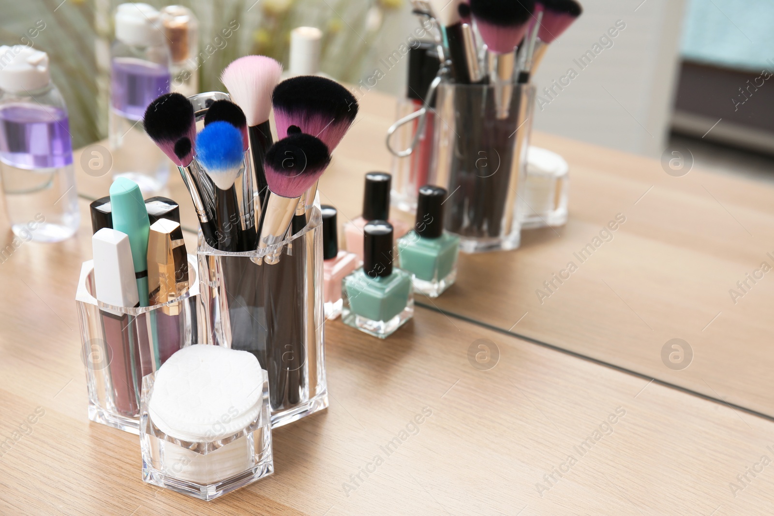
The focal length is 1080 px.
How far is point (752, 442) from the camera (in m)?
0.68
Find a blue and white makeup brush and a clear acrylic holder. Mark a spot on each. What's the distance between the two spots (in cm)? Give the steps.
Blue and white makeup brush: at (224, 177), depth ≈ 58.4 cm
Clear acrylic holder: at (273, 314), depth ≈ 62.7 cm
Difference in the image plane ≈ 8.0 cm
Depth difference = 62.7 - 58.4 = 4.3 cm
Distance = √(difference in the image plane² + depth difference²) = √(8.0² + 4.3²) = 9.1 cm
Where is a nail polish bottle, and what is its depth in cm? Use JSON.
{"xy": [377, 287], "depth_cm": 74.6}
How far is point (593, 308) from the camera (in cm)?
80.7
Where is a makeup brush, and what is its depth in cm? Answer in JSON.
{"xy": [180, 147], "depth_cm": 58.0}
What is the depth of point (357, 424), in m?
0.67
